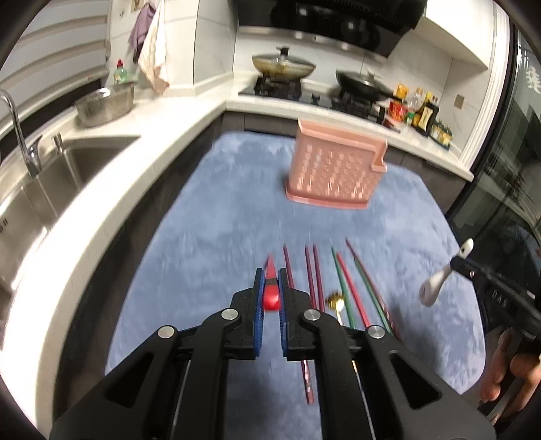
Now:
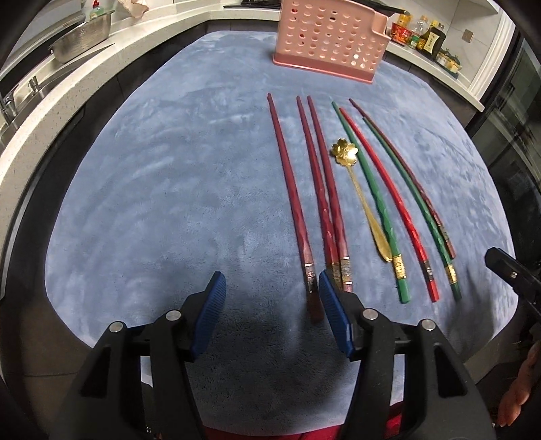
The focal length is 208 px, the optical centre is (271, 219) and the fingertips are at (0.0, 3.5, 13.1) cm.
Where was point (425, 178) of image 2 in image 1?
[395, 303]
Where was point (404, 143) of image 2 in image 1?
[384, 274]
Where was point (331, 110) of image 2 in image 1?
[330, 257]
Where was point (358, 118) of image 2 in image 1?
[350, 261]
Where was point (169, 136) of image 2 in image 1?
[214, 285]
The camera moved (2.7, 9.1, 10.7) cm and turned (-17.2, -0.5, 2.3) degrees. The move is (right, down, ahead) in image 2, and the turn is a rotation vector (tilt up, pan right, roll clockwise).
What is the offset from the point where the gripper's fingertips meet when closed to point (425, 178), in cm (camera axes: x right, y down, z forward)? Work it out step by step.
Same point in image 1: (395, 303)
Lens distortion: too large to triangulate
Estimated depth ≈ 19.5 cm
Right of the camera ≈ 18.4 cm
Down from the camera ≈ -5.0 cm
From the fingertips = (right, down, depth) − fingertips = (18.4, -5.0, 19.5) − (0.0, 3.5, 13.1) = (18.4, -8.5, 6.4) cm
If I closed now, would that point be between the fingertips? no
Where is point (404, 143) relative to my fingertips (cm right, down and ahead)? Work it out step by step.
Same point in image 1: (384, 274)
Lens distortion: too large to triangulate
Estimated depth ≈ 21.8 cm
Right of the camera ≈ 17.4 cm
Down from the camera ≈ -10.0 cm
From the fingertips = (right, down, depth) − fingertips = (17.4, -10.0, 21.8) − (0.0, 3.5, 13.1) = (17.4, -13.5, 8.7) cm
If I closed now, would that point be between the fingertips? no
